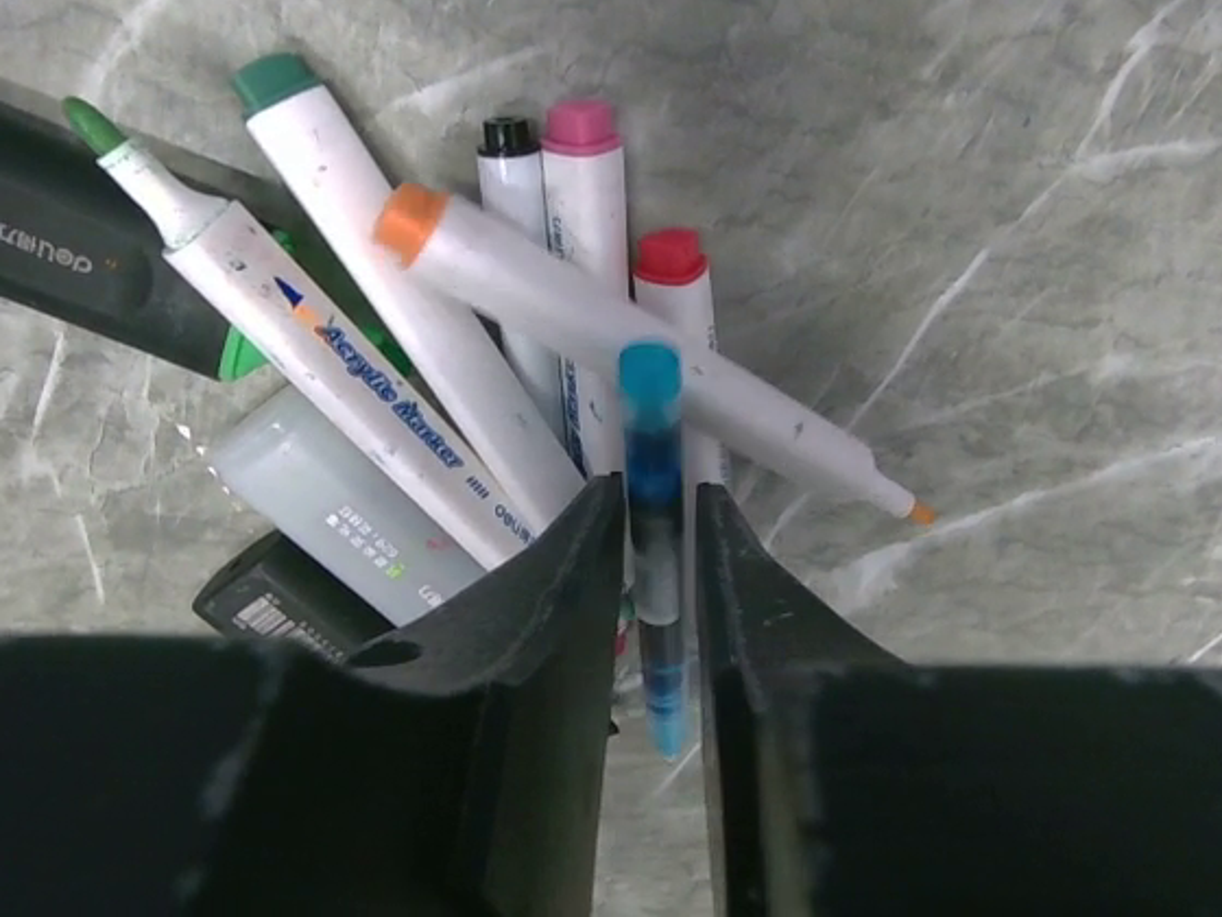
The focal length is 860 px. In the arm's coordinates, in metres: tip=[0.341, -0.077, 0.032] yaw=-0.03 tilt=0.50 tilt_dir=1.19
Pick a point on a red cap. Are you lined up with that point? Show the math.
Red cap: at (671, 260)
Going straight down, the gripper lands at: (661, 500)
Gap right in the image ≈ 0.003 m
Gap up in the image ≈ 0.039 m
Image right, in the arm's axes = (cos(yaw), sin(yaw)) = (cos(-0.03), sin(-0.03)) = (1.000, -0.030)
Image up, in the arm's axes = (-sin(yaw), cos(yaw)) = (0.030, 1.000)
Move = gap right × image right + gap up × image up = 0.003 × (1.000, -0.030) + 0.039 × (0.030, 1.000) = (0.004, 0.039) m
Goal = tip + move = (0.341, -0.077) + (0.004, 0.039) = (0.345, -0.038) m
Distance to move = √(0.004² + 0.039²) = 0.039 m
Lined up (within 0.02 m)? 0.039 ≥ 0.02, so no
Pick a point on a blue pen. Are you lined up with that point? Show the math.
Blue pen: at (651, 380)
Going straight down, the gripper lands at: (661, 500)
Gap right in the image ≈ -0.004 m
Gap up in the image ≈ 0.030 m
Image right, in the arm's axes = (cos(yaw), sin(yaw)) = (cos(-0.03), sin(-0.03)) = (1.000, -0.030)
Image up, in the arm's axes = (-sin(yaw), cos(yaw)) = (0.030, 1.000)
Move = gap right × image right + gap up × image up = -0.004 × (1.000, -0.030) + 0.030 × (0.030, 1.000) = (-0.003, 0.030) m
Goal = tip + move = (0.341, -0.077) + (-0.003, 0.030) = (0.338, -0.047) m
Distance to move = √((-0.003)² + 0.030²) = 0.030 m
Lined up (within 0.02 m)? 0.030 ≥ 0.02, so no
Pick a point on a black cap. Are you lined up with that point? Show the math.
Black cap: at (507, 132)
Going straight down, the gripper lands at: (661, 500)
Gap right in the image ≈ -0.023 m
Gap up in the image ≈ 0.060 m
Image right, in the arm's axes = (cos(yaw), sin(yaw)) = (cos(-0.03), sin(-0.03)) = (1.000, -0.030)
Image up, in the arm's axes = (-sin(yaw), cos(yaw)) = (0.030, 1.000)
Move = gap right × image right + gap up × image up = -0.023 × (1.000, -0.030) + 0.060 × (0.030, 1.000) = (-0.021, 0.061) m
Goal = tip + move = (0.341, -0.077) + (-0.021, 0.061) = (0.320, -0.016) m
Distance to move = √((-0.021)² + 0.061²) = 0.065 m
Lined up (within 0.02 m)? 0.065 ≥ 0.02, so no
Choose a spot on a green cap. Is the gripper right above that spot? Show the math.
Green cap: at (273, 77)
Going straight down, the gripper lands at: (661, 500)
Gap right in the image ≈ -0.055 m
Gap up in the image ≈ 0.069 m
Image right, in the arm's axes = (cos(yaw), sin(yaw)) = (cos(-0.03), sin(-0.03)) = (1.000, -0.030)
Image up, in the arm's axes = (-sin(yaw), cos(yaw)) = (0.030, 1.000)
Move = gap right × image right + gap up × image up = -0.055 × (1.000, -0.030) + 0.069 × (0.030, 1.000) = (-0.053, 0.071) m
Goal = tip + move = (0.341, -0.077) + (-0.053, 0.071) = (0.288, -0.006) m
Distance to move = √((-0.053)² + 0.071²) = 0.089 m
Lined up (within 0.02 m)? 0.089 ≥ 0.02, so no
